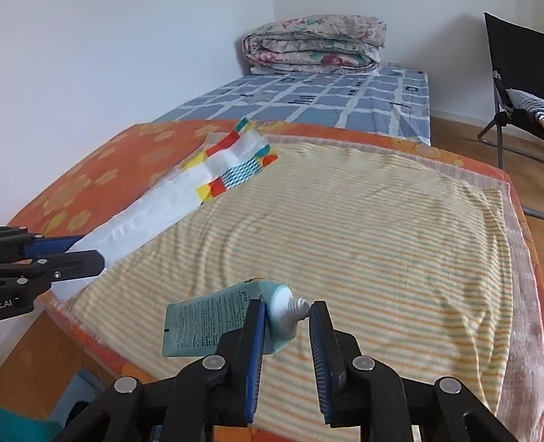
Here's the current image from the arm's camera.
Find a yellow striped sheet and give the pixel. (365, 234)
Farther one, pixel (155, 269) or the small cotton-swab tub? I can't find the small cotton-swab tub in this picture.
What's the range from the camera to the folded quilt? 126.0 cm
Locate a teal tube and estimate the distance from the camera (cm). (225, 319), 13.5 cm
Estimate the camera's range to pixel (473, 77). 128.9 cm
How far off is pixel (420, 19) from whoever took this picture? 125.1 cm
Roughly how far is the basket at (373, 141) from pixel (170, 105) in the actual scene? The camera can't see the basket from here.
